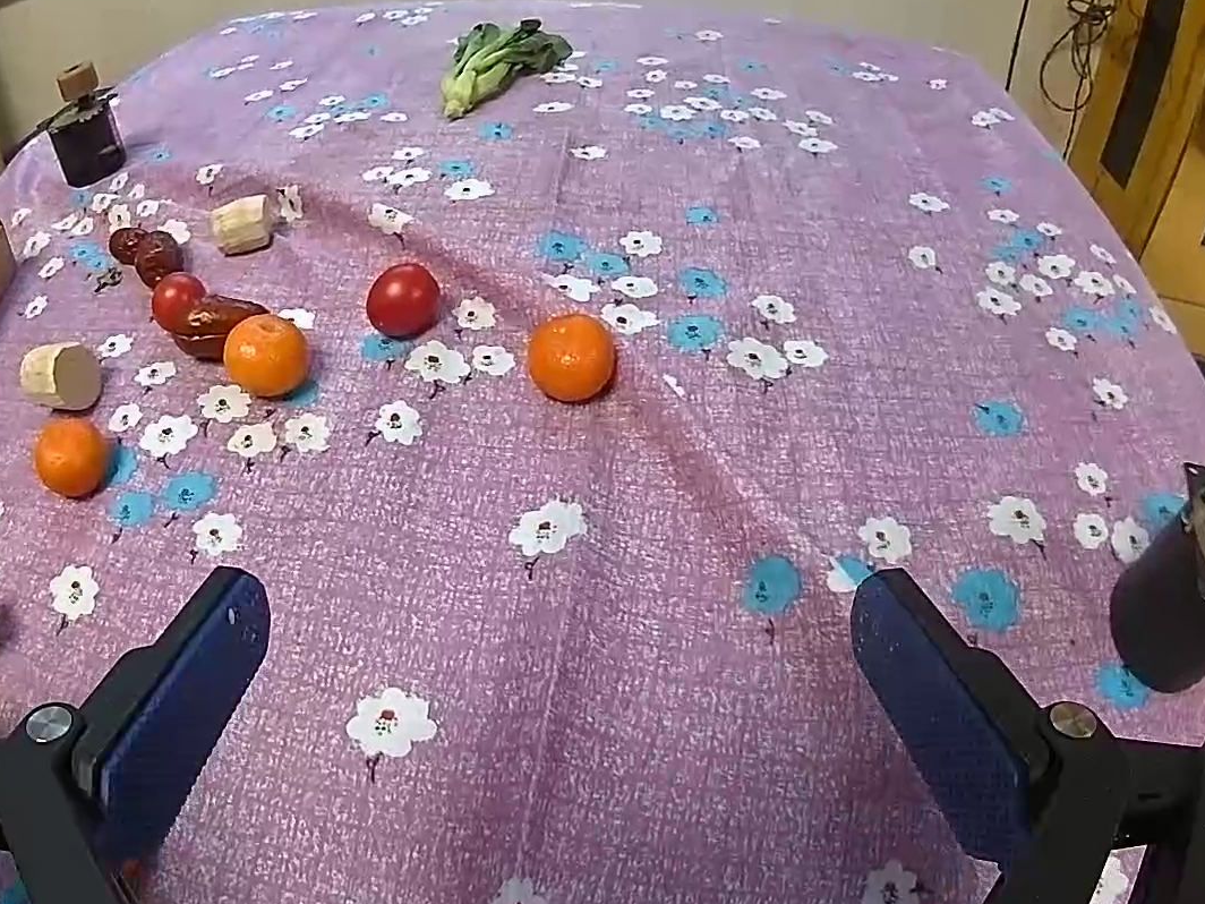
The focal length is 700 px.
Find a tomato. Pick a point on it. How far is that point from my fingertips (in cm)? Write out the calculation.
Where the fingertips would meet: pixel (564, 565), depth ≈ 12.9 cm
Tomato: pixel (401, 299), depth ≈ 28.8 cm
Ahead = object depth - fingertip depth = 28.8 - 12.9 = 15.9 cm
Right of the fingertips ≈ -6.7 cm
Down from the fingertips ≈ -6.7 cm
Distance = √(ahead² + right² + down²) = √(15.9² + (-6.7)² + (-6.7)²) = 18.5 cm
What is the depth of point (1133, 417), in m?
0.251
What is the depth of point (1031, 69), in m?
1.109
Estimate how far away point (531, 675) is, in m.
0.194
